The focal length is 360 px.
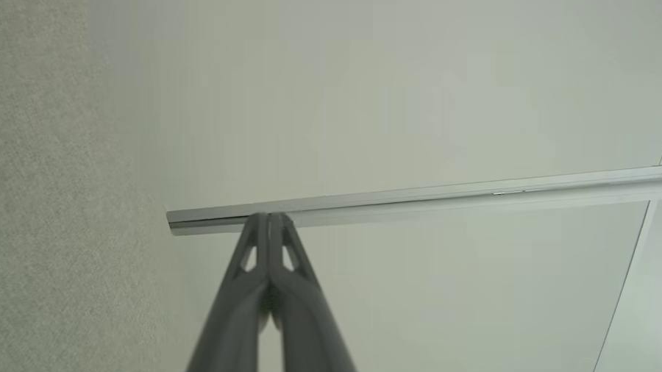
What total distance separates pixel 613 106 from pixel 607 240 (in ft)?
0.97

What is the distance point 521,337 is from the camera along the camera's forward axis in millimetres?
936

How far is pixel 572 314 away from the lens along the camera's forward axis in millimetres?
918

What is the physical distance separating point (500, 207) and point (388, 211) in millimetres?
230

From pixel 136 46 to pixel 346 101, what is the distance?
0.39 m

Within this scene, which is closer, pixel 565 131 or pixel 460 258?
pixel 565 131

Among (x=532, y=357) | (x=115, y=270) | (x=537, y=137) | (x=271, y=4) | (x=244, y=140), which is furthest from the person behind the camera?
(x=532, y=357)

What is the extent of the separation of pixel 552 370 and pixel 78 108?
119.5 centimetres

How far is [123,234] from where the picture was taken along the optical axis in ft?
0.93

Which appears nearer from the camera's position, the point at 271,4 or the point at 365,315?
the point at 271,4

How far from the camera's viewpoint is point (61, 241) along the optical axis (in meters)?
0.21

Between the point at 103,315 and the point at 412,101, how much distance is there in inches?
23.78

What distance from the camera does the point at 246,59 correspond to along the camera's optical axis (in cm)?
62.9

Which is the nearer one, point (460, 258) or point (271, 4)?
point (271, 4)

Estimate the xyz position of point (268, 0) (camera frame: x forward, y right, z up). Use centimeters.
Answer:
(60.0, -10.4, 31.1)

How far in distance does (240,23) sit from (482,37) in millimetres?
416

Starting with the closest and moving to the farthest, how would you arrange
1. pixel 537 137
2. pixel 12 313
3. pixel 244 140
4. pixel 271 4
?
pixel 12 313 → pixel 271 4 → pixel 244 140 → pixel 537 137

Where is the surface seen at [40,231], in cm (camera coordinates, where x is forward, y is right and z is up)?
(18.9, -17.2, -2.7)

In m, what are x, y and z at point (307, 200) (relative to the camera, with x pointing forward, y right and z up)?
(0.744, -0.050, -0.029)

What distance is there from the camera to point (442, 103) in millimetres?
699

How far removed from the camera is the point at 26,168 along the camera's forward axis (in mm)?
184

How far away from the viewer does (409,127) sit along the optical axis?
710 mm

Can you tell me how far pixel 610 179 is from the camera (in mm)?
790
